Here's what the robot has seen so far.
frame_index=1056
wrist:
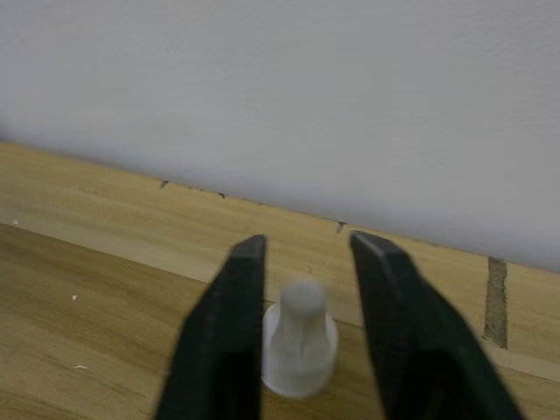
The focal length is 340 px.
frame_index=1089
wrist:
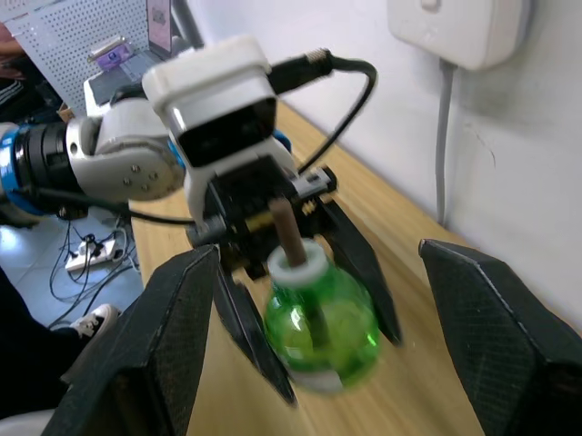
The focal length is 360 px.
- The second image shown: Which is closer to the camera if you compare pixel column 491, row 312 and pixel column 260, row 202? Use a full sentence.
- Comparing pixel column 491, row 312 with pixel column 260, row 202, the nearer to the camera is pixel column 491, row 312.
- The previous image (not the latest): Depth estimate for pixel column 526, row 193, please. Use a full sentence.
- Pixel column 526, row 193 lies at roughly 6.8 inches from the camera.
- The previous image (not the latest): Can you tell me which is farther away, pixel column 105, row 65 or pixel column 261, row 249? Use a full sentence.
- Of pixel column 105, row 65 and pixel column 261, row 249, the one sitting further away is pixel column 105, row 65.
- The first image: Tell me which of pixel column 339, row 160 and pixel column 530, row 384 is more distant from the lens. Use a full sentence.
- Comparing how far pixel column 339, row 160 and pixel column 530, row 384 are from the camera, the farther is pixel column 339, row 160.
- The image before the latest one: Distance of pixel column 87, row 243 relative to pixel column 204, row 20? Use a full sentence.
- Pixel column 204, row 20 and pixel column 87, row 243 sit about 4.7 inches from each other.
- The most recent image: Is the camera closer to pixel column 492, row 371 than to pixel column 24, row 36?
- Yes
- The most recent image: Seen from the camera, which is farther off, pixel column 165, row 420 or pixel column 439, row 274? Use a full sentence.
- Of pixel column 165, row 420 and pixel column 439, row 274, the one sitting further away is pixel column 439, row 274.
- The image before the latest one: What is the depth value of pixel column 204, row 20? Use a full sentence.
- In camera coordinates, pixel column 204, row 20 has a depth of 6.5 inches.
